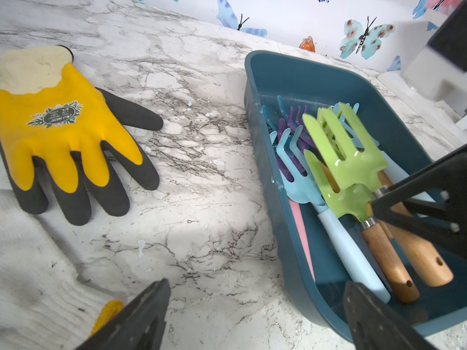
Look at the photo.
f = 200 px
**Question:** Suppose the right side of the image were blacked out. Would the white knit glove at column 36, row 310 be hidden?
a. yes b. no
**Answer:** b.

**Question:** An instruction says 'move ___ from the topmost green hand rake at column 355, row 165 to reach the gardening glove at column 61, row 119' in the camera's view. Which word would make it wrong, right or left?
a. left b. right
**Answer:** b.

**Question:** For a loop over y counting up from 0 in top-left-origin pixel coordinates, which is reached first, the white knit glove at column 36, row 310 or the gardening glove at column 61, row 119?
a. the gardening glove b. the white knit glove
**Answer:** a.

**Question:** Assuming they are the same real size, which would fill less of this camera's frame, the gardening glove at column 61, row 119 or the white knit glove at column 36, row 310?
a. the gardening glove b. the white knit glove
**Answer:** a.

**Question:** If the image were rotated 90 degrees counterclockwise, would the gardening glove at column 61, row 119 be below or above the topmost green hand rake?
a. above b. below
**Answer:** b.

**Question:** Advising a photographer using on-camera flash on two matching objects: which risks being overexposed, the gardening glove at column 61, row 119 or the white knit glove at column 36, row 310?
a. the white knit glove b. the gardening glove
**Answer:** a.

